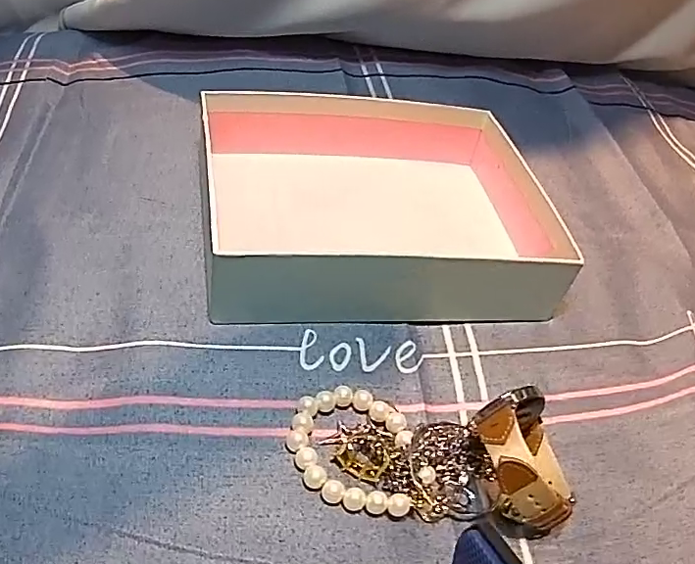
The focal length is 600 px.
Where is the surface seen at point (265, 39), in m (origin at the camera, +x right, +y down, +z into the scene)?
(-0.066, -0.224, 0.519)

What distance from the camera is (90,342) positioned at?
27.5cm

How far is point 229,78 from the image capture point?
0.469m

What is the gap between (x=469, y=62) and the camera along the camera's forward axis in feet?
1.774

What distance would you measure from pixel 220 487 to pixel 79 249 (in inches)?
6.61

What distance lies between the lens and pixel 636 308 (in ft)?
1.187

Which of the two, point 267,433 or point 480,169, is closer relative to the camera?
point 267,433

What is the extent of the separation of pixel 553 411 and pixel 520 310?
0.202ft

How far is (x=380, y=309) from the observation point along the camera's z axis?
1.021 ft

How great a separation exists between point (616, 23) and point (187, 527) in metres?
0.549

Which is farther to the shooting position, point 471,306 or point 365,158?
point 365,158

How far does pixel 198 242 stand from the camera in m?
0.334

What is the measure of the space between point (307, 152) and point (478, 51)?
0.724ft

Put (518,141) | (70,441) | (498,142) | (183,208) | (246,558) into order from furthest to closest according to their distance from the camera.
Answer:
(518,141) → (498,142) → (183,208) → (70,441) → (246,558)

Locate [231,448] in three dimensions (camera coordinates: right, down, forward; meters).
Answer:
(-0.049, 0.072, 0.248)

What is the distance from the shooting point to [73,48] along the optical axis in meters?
0.488

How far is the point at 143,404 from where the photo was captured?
0.835 feet
